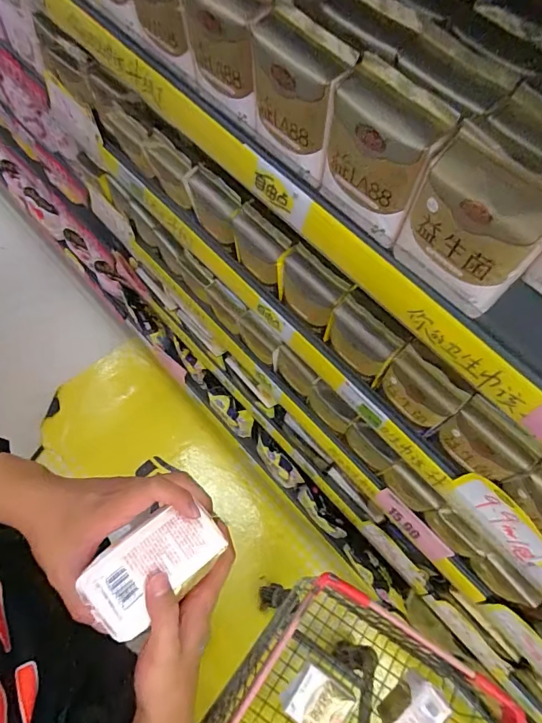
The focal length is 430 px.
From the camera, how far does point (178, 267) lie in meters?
0.871

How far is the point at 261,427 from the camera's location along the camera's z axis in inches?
43.66

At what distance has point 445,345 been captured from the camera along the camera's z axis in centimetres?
38.6

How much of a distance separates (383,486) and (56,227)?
131.6 centimetres

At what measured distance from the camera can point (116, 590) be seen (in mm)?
327

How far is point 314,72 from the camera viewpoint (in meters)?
0.325

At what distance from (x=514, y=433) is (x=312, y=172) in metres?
0.337

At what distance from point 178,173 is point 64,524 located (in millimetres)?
461

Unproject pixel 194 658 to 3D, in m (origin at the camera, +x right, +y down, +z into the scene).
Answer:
(-0.063, 0.245, 0.356)

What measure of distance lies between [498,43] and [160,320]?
1.058 metres

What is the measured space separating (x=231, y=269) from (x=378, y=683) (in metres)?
0.844

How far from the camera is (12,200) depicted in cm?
159.7

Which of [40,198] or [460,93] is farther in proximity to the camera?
[40,198]

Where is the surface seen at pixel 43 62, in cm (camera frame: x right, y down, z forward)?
(-38.7, -51.0, 73.4)

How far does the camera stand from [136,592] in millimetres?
332

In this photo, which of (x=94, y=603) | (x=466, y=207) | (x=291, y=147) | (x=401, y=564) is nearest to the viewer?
(x=466, y=207)

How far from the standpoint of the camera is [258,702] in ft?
2.677

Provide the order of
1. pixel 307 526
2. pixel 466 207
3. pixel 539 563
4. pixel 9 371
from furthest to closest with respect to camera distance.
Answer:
pixel 9 371 → pixel 307 526 → pixel 539 563 → pixel 466 207

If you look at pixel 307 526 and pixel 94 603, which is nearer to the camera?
pixel 94 603

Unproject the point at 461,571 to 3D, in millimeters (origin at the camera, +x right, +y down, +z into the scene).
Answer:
(324, 358, 734)

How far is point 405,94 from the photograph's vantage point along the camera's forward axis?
0.312 meters

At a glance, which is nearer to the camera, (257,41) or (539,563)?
(257,41)

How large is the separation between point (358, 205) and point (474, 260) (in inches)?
4.52
